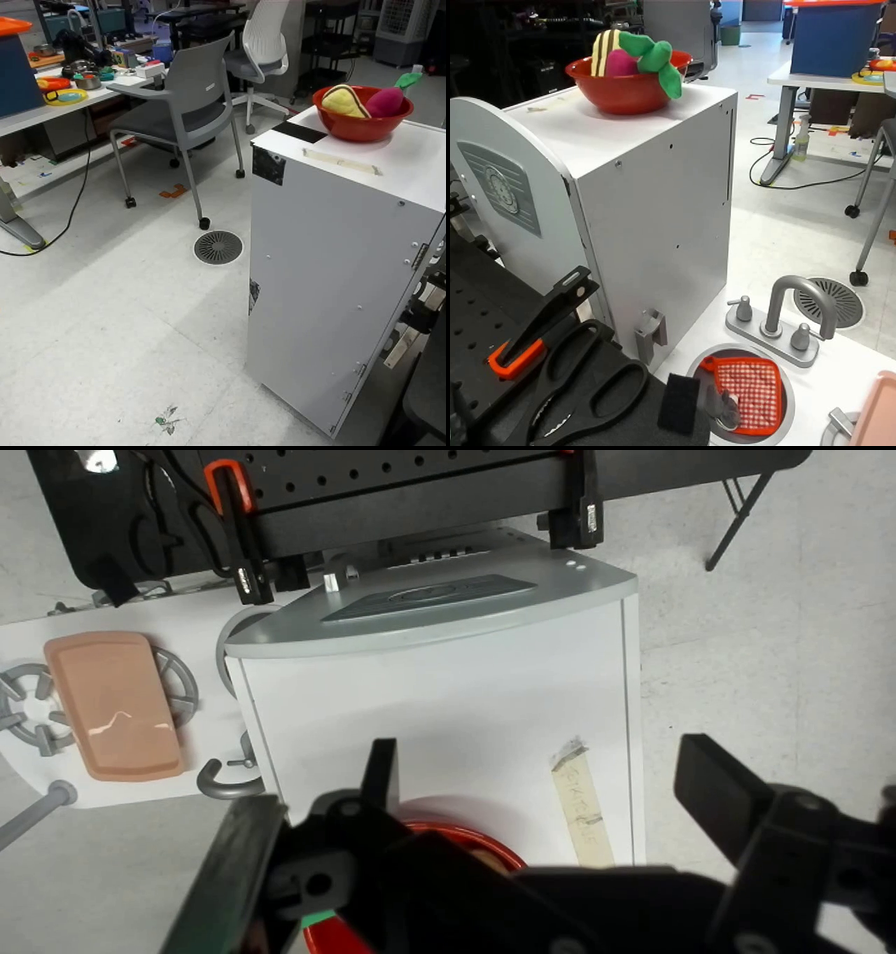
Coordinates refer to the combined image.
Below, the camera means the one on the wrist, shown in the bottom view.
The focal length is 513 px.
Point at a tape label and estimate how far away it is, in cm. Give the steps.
Pixel: (582, 807)
Edge pixels: (561, 810), (597, 801)
Apparent size = sqrt((597 - 561)^2 + (810 - 801)^2) = 37 px
Actual size: about 2.4 cm
Distance from the camera = focal length * actual size / apparent size = 513 * 2.4 / 37 = 33.3 cm
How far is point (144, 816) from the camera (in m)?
1.344
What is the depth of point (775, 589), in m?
1.073
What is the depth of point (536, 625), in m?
0.306
